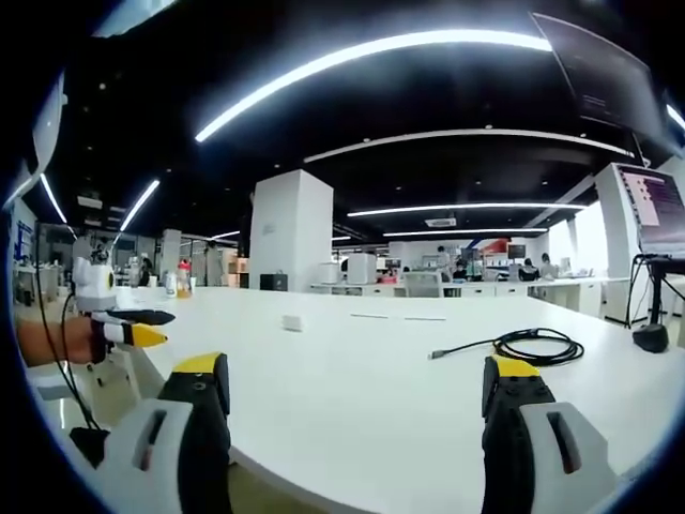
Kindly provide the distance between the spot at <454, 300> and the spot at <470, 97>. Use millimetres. About 2341 millimetres
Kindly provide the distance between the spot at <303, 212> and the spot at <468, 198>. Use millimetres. About 3602 millimetres
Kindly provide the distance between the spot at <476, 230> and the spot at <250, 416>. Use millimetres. About 6353 millimetres
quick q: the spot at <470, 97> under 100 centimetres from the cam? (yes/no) No
